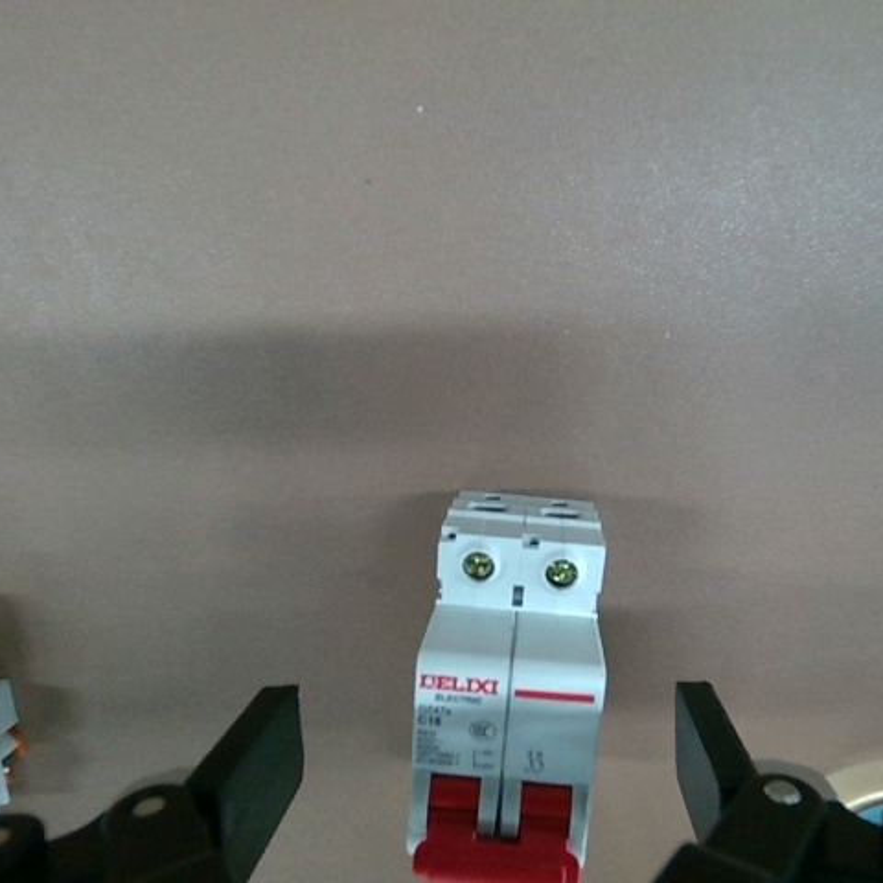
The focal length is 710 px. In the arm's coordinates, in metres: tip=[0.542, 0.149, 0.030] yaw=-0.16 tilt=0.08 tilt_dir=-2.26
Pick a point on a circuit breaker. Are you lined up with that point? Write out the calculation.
Circuit breaker: at (512, 698)
Where the gripper would land: (487, 703)
Offset right in the picture: about 0.007 m
Offset up in the picture: about 0.015 m
Picture right, in the arm's axes = (cos(yaw), sin(yaw)) = (cos(-0.16), sin(-0.16)) = (0.987, -0.159)
Picture up, in the arm's axes = (-sin(yaw), cos(yaw)) = (0.159, 0.987)
Move = offset right * picture right + offset up * picture up = 0.007 * (0.987, -0.159) + 0.015 * (0.159, 0.987) = (0.009, 0.014) m
New position = tip + move = (0.542, 0.149) + (0.009, 0.014) = (0.551, 0.163) m
Length of the move = sqrt(0.009^2 + 0.014^2) = 0.017 m
Lined up (within 0.02 m)? 0.017 < 0.02, so yes
